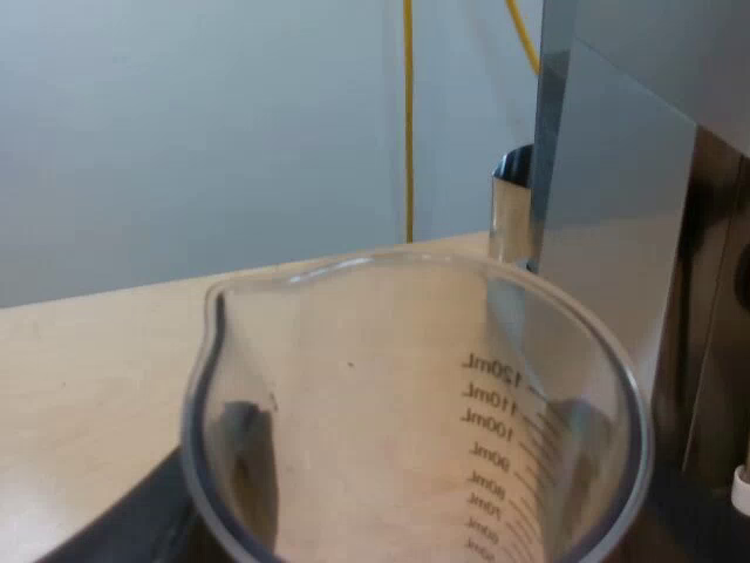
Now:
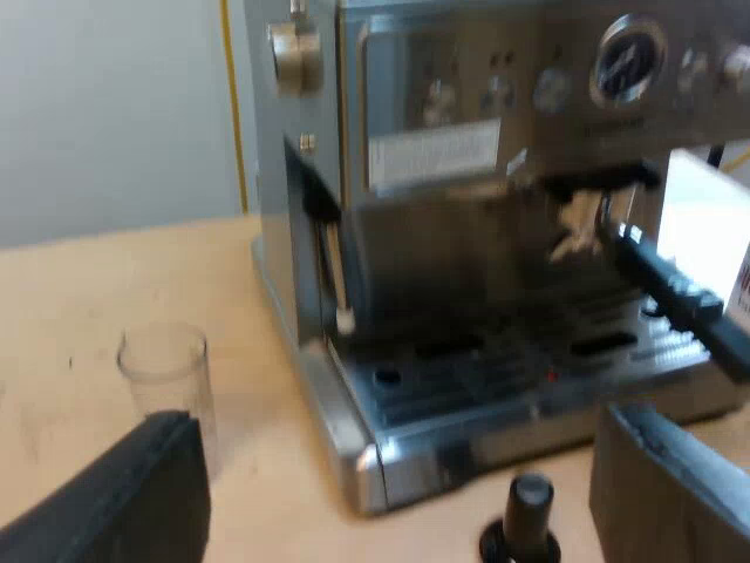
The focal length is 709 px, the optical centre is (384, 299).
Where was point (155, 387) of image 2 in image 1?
out of view
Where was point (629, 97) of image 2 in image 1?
out of view
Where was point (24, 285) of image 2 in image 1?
[165, 344]
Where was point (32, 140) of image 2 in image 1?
[172, 137]
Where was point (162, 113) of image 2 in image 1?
[323, 103]
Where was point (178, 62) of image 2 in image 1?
[346, 39]
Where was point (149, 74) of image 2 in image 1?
[310, 55]
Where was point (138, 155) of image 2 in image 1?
[293, 155]
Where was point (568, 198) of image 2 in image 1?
out of view
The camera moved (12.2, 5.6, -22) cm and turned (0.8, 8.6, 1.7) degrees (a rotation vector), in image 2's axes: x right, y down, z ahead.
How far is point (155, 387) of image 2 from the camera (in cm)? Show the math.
In image 1: out of view, so can't triangulate
Depth ~ 43.2 cm
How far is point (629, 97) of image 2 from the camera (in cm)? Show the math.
In image 1: out of view, so can't triangulate
Depth ~ 36.6 cm
